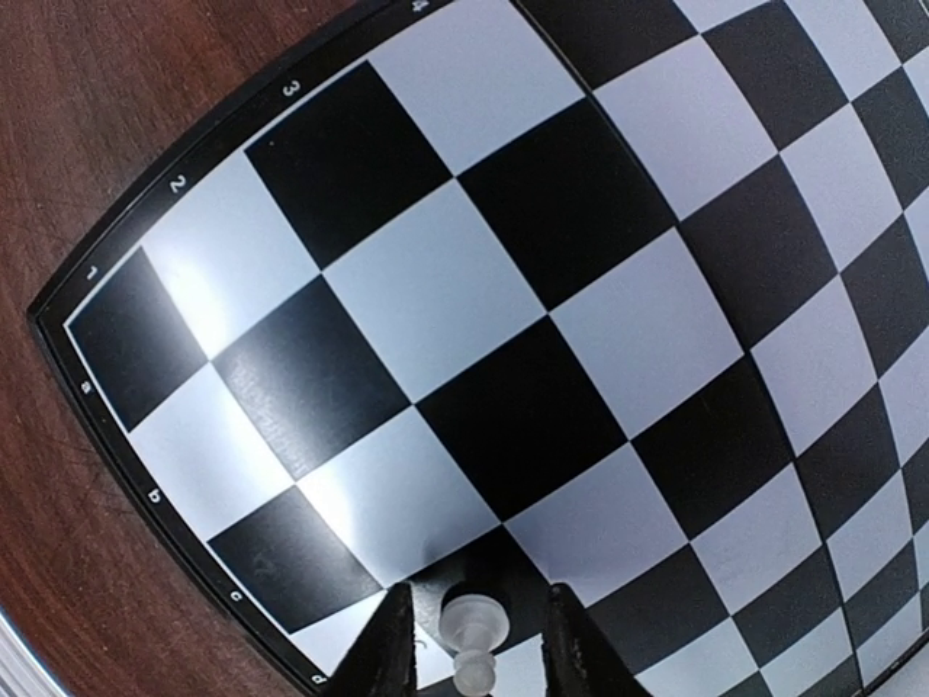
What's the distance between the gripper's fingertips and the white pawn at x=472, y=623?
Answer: 7 millimeters
